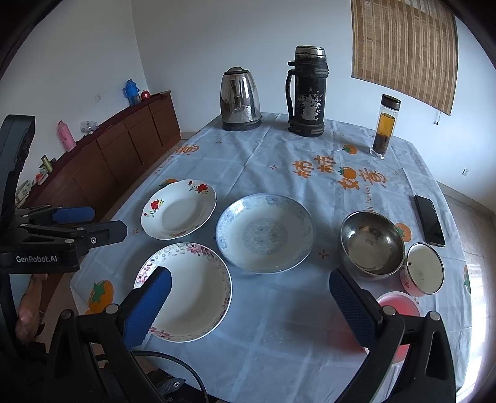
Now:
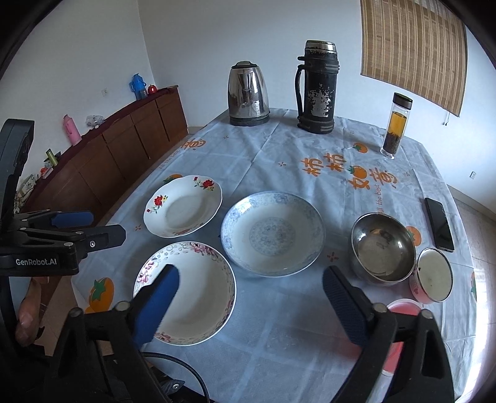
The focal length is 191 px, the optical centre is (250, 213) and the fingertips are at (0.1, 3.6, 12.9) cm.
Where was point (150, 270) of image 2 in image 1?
[149, 271]
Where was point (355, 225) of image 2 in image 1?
[344, 223]
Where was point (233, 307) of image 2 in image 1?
[229, 304]
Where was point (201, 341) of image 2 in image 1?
[199, 337]
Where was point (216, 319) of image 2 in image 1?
[213, 316]
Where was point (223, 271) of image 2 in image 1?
[219, 270]
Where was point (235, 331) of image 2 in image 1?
[231, 327]
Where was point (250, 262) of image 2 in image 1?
[244, 261]
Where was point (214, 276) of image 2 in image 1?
[210, 275]
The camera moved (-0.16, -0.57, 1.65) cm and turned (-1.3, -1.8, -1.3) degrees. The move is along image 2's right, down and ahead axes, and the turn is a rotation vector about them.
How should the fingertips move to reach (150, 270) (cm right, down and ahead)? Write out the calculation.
In image 1: (149, 271)
Lens distortion: too large to triangulate
Depth ≈ 28.9 cm
Right of the camera ≈ -17.4 cm
Down from the camera ≈ 10.0 cm
Offset = (right, down, depth) − fingertips = (-17.4, 10.0, 28.9) − (0.1, 3.6, 12.9) = (-17.5, 6.4, 16.0) cm
Is that point where the fingertips would close? no
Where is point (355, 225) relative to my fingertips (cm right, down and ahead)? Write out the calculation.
In image 1: (344, 223)
Lens distortion: too large to triangulate
Depth ≈ 26.9 cm
Right of the camera ≈ 16.8 cm
Down from the camera ≈ 2.0 cm
Offset = (right, down, depth) − fingertips = (16.8, 2.0, 26.9) − (0.1, 3.6, 12.9) = (16.7, -1.6, 14.0) cm
Is that point where the fingertips would close? no
